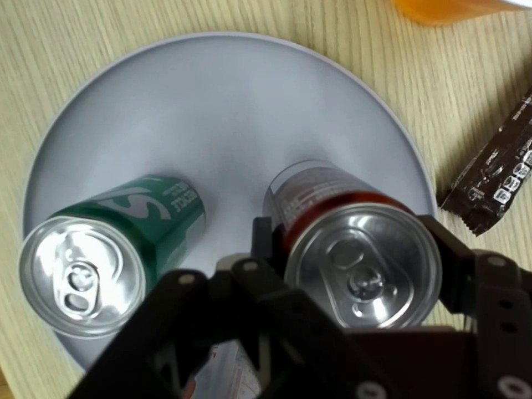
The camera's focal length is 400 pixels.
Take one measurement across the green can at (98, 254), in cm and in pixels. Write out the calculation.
True size ≈ 10.0 cm
Opposite edges: (40, 317), (172, 177)
Apparent size = √((172 − 40)² + (317 − 177)²) = 192 px
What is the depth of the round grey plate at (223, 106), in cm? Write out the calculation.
True size ≈ 23.1 cm
Opposite edges: (25, 200), (384, 104)
Apparent size = √((384 − 25)² + (200 − 104)²) = 372 px
Depth = focal length × true size / apparent size = 400 × 23.1 / 372 = 24.8 cm
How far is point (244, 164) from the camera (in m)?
0.26
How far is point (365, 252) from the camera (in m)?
0.14
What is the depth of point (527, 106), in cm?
22.3
